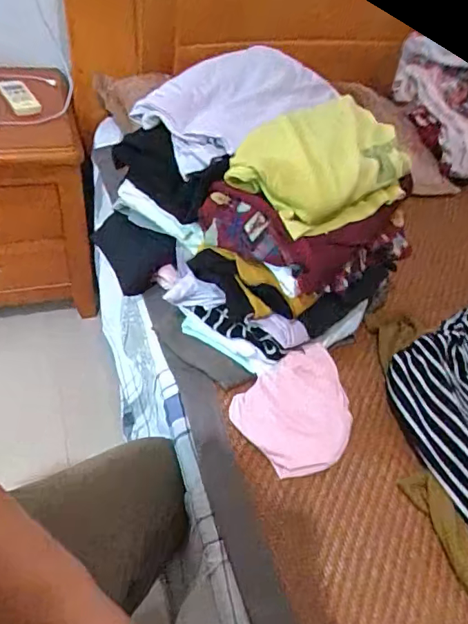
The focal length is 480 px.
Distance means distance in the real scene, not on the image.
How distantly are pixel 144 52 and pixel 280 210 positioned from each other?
530mm

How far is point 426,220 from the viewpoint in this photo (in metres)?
1.04

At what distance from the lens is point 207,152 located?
572 millimetres

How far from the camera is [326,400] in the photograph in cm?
57.3

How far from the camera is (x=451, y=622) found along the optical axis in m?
0.47

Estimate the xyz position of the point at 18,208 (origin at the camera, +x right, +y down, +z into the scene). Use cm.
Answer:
(-46.4, -22.2, 104.0)

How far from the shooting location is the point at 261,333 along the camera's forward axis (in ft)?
1.93

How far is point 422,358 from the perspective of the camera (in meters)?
0.65

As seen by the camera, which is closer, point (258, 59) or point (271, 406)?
point (271, 406)

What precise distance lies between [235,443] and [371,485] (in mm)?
167

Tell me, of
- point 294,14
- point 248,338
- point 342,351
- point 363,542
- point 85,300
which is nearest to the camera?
point 363,542

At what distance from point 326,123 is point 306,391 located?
0.32 meters

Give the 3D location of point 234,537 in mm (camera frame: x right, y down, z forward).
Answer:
(0, 243, 520)

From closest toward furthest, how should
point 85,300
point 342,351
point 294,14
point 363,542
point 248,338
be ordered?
point 363,542 → point 248,338 → point 342,351 → point 294,14 → point 85,300

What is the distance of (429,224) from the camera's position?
1.05m

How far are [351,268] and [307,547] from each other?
0.31 m

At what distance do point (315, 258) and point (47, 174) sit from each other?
705 mm

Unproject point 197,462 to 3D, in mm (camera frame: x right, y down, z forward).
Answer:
(-43, 176, 567)

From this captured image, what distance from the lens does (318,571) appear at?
494 mm

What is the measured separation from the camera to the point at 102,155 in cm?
95.7

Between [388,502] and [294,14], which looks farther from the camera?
[294,14]

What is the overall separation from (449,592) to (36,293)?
3.555 ft
